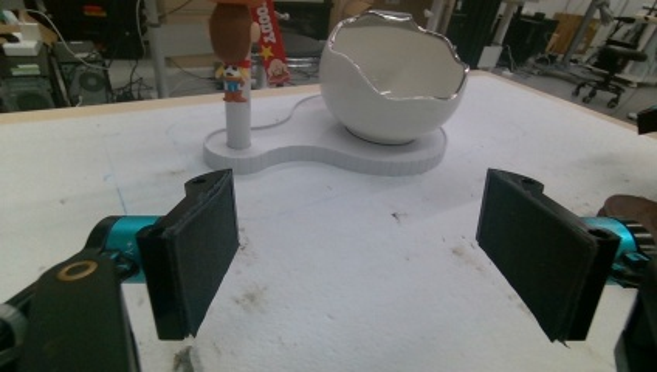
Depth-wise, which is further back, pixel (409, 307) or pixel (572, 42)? I think pixel (572, 42).
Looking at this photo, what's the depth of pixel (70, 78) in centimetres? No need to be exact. Roughly 130 centimeters from the viewpoint.
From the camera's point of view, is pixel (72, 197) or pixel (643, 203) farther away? Pixel (643, 203) is deeper.
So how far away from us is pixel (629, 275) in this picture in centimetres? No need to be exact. The depth is 7 centimeters.
